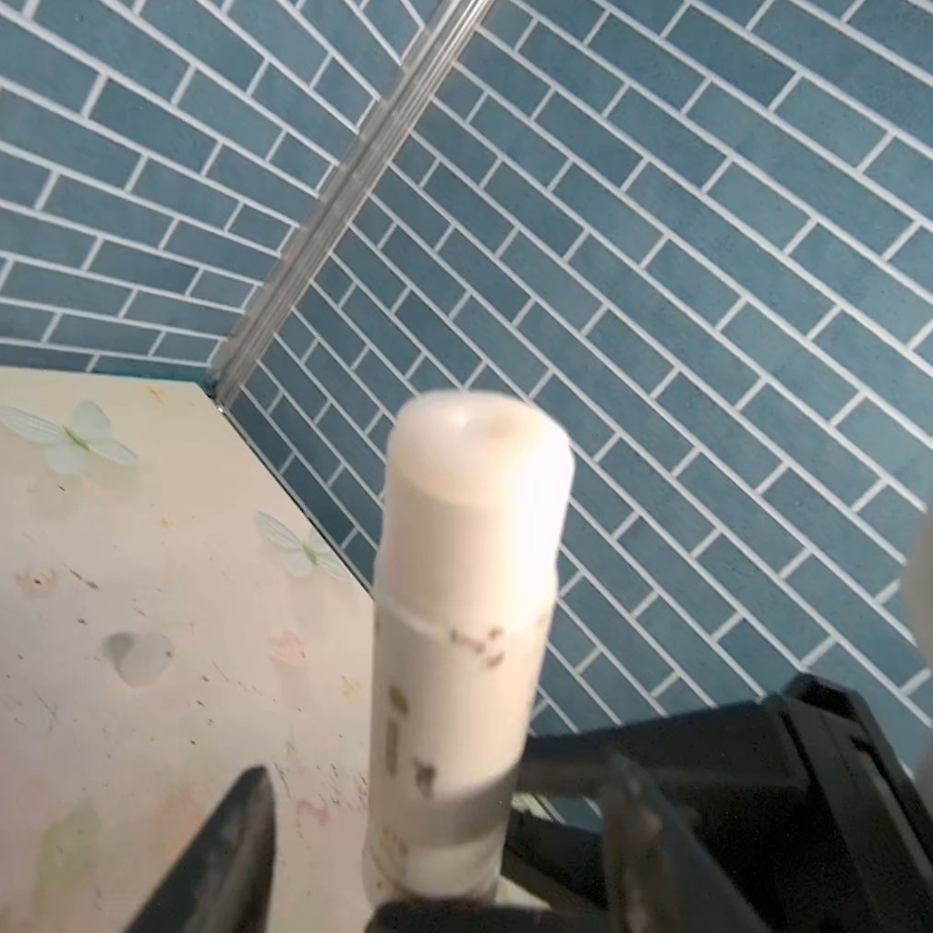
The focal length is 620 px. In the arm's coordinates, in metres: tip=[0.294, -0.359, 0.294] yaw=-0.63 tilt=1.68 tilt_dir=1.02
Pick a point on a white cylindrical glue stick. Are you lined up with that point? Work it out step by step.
White cylindrical glue stick: at (478, 477)
Going straight down, the gripper lands at: (428, 791)
Gap right in the picture ≈ -0.028 m (measured parallel to the ground, though from here the point appears right of the landing spot)
Gap up in the picture ≈ -0.009 m (measured parallel to the ground, though from here the point appears above the landing spot)
Picture right, in the arm's axes = (cos(yaw), sin(yaw)) = (cos(-0.63), sin(-0.63)) = (0.808, -0.589)
Picture up, in the arm's axes = (-sin(yaw), cos(yaw)) = (0.589, 0.808)
Move = gap right × picture right + gap up × picture up = -0.028 × (0.808, -0.589) + (-0.009) × (0.589, 0.808) = (-0.028, 0.009) m
New position = tip + move = (0.294, -0.359) + (-0.028, 0.009) = (0.266, -0.350) m
Length of the move = √((-0.028)² + 0.009²) = 0.029 m
Lined up (within 0.02 m)? 0.029 ≥ 0.02, so no
